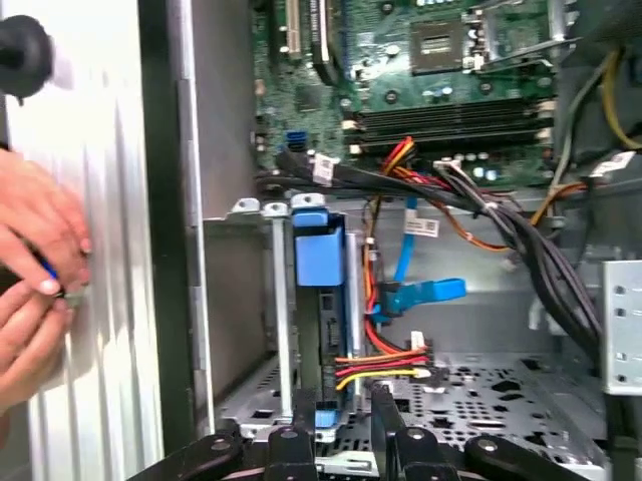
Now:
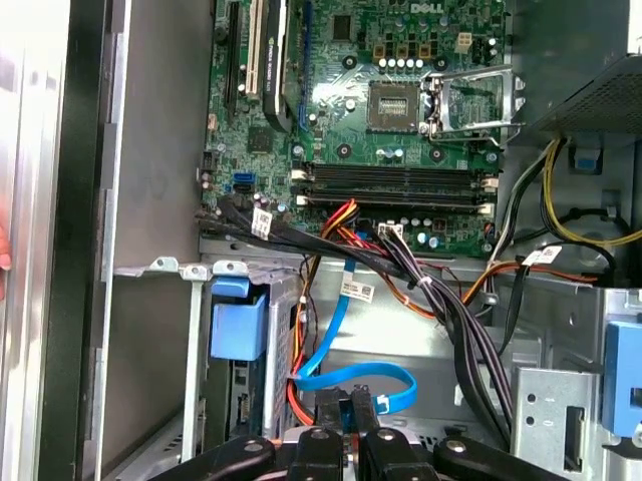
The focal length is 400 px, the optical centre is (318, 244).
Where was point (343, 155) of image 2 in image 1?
[391, 101]
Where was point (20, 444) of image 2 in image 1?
[121, 408]
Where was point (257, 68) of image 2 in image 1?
[298, 26]
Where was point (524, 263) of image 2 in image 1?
[592, 176]
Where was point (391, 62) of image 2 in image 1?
[430, 0]
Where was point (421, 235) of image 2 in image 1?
[478, 170]
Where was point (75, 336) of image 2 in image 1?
[176, 276]
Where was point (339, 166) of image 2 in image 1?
[388, 112]
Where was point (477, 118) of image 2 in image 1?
[526, 43]
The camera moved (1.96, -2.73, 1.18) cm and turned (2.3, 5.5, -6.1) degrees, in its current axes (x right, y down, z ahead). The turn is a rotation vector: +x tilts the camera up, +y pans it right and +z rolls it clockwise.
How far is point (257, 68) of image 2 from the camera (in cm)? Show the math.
In image 1: (298, 26)
Lens distortion: small
Corrected for the turn = (298, 26) rotated by (-2.3, -5.5, 6.1) degrees = (282, 42)
Shift in y = 42 - 68 = -26 px
Pixels from centre = 42 - 244 = -202 px
Depth = (focal length * move down - pixels from centre * move ahead) / shift = (400 * (-2.73) - (-202) * 1.18) / (-26) = (-1092 - (-238.36)) / (-26) = -853.64 / (-26) = 32.8 cm
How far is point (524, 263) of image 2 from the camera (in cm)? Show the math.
In image 1: (592, 176)
Lens distortion: small
Corrected for the turn = (592, 176) rotated by (-2.3, -5.5, 6.1) degrees = (542, 221)
Shift in y = 221 - 263 = -42 px
Pixels from centre = 221 - 244 = -23 px
Depth = (focal length * move down - pixels from centre * move ahead) / shift = (400 * (-2.73) - (-23) * 1.18) / (-42) = (-1092 - (-27.14)) / (-42) = -1064.86 / (-42) = 25.4 cm
